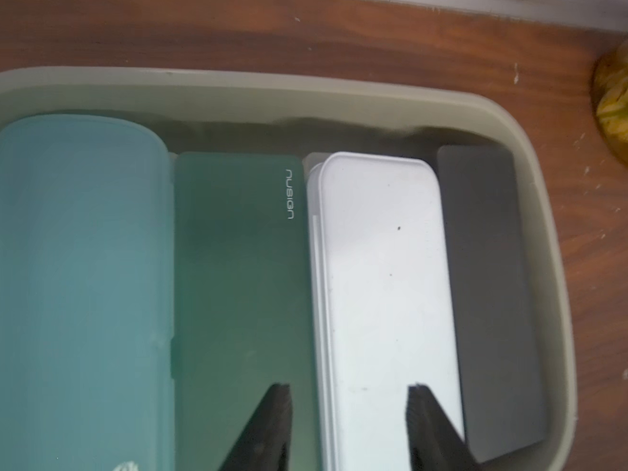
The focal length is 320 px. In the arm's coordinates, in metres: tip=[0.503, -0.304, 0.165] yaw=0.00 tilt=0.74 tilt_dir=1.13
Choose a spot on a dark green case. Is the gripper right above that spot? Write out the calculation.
Dark green case: pixel (241, 275)
Spot straight below the gripper: (289, 330)
Offset right in the image ≈ -0.026 m
Offset up in the image ≈ 0.027 m
Image right, in the arm's axes = (cos(yaw), sin(yaw)) = (cos(0.00), sin(0.00)) = (1.000, 0.000)
Image up, in the arm's axes = (-sin(yaw), cos(yaw)) = (0.000, 1.000)
Move = offset right * image right + offset up * image up = -0.026 * (1.000, 0.000) + 0.027 * (0.000, 1.000) = (-0.026, 0.027) m
Goal = tip + move = (0.503, -0.304) + (-0.026, 0.027) = (0.477, -0.277) m
Distance to move = sqrt((-0.026)^2 + 0.027^2) = 0.037 m
Lined up (within 0.02 m)? 0.037 >= 0.02, so no
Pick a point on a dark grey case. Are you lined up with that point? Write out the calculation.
Dark grey case: pixel (505, 410)
Spot straight below the gripper: (289, 330)
Offset right in the image ≈ 0.150 m
Offset up in the image ≈ -0.059 m
Image right, in the arm's axes = (cos(yaw), sin(yaw)) = (cos(0.00), sin(0.00)) = (1.000, 0.000)
Image up, in the arm's axes = (-sin(yaw), cos(yaw)) = (0.000, 1.000)
Move = offset right * image right + offset up * image up = 0.150 * (1.000, 0.000) + (-0.059) * (0.000, 1.000) = (0.150, -0.059) m
Goal = tip + move = (0.503, -0.304) + (0.150, -0.059) = (0.653, -0.363) m
Distance to move = sqrt(0.150^2 + (-0.059)^2) = 0.161 m
Lined up (within 0.02 m)? 0.161 >= 0.02, so no
